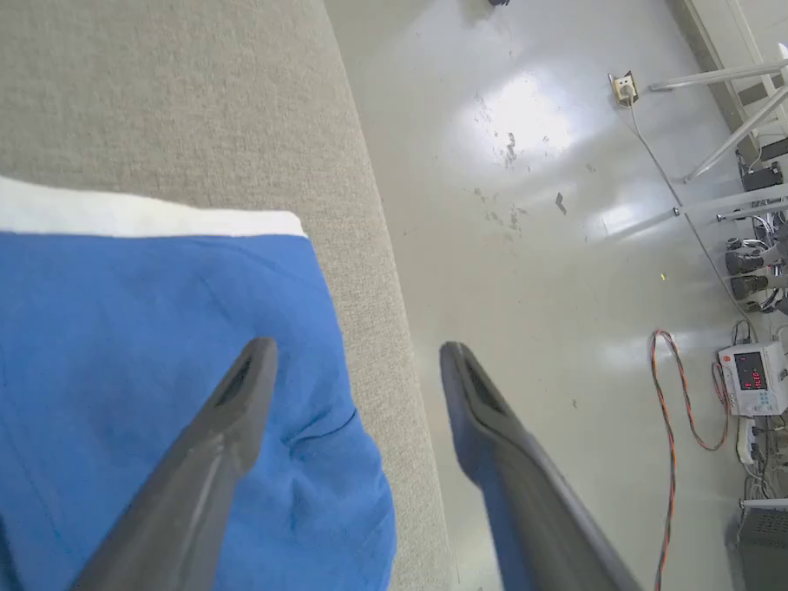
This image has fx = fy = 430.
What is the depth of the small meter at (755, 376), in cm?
196.5
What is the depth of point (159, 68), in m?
0.18
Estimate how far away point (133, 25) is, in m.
0.17
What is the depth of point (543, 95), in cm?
133.2
